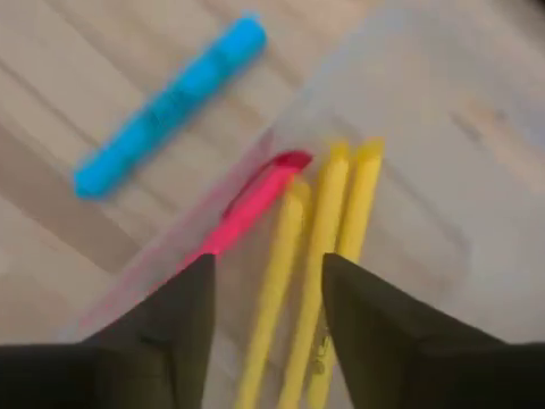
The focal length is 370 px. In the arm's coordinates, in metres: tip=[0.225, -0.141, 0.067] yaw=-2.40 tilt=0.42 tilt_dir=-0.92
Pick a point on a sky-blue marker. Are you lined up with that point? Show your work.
Sky-blue marker: pixel (174, 103)
Where the gripper would land: (250, 251)
Error right in the picture ≈ -0.039 m
Error up in the picture ≈ 0.074 m
Picture right, in the arm's axes = (cos(yaw), sin(yaw)) = (cos(-2.40), sin(-2.40)) = (-0.737, -0.675)
Picture up, in the arm's axes = (-sin(yaw), cos(yaw)) = (0.675, -0.737)
Move = error right × picture right + error up × picture up = -0.039 × (-0.737, -0.675) + 0.074 × (0.675, -0.737) = (0.079, -0.028) m
Target = tip + move = (0.225, -0.141) + (0.079, -0.028) = (0.304, -0.169) m
Distance to move = √(0.079² + (-0.028)²) = 0.084 m
Lined up (within 0.02 m)? 0.084 ≥ 0.02, so no
